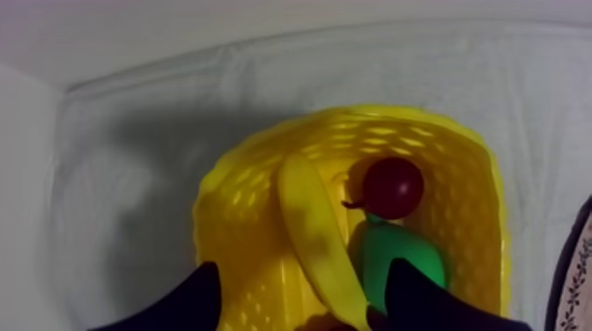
<question>What depth does the camera see the point at (x=36, y=150) at in cm? Reply in plain English.</question>
<answer>The camera is 31.8 centimeters from the point at (x=36, y=150).</answer>
<question>Report the depth value at the green pear @ (x=400, y=242). [cm] Reply in plain English.</question>
<answer>The green pear @ (x=400, y=242) sits about 25.4 centimeters away.</answer>
<question>Judge whether the yellow basket @ (x=238, y=229) lies more than 18 centimeters away from the camera. Answer yes or no.</question>
<answer>yes</answer>
<question>Estimate how far from the lens the point at (x=459, y=71) is. [cm] Reply in plain English.</question>
<answer>About 30.4 centimeters from the camera.</answer>
<question>is the camera less than 40 centimeters away from the point at (x=142, y=37)
Answer yes or no.</question>
<answer>yes</answer>
<question>Camera-to-point at (x=51, y=26) range in cm? Reply in plain English.</question>
<answer>Around 22.6 centimeters.</answer>
<question>Quick one: depth of the small red fruit @ (x=393, y=187) in cm? Reply in plain English.</question>
<answer>Roughly 26.5 centimeters.</answer>
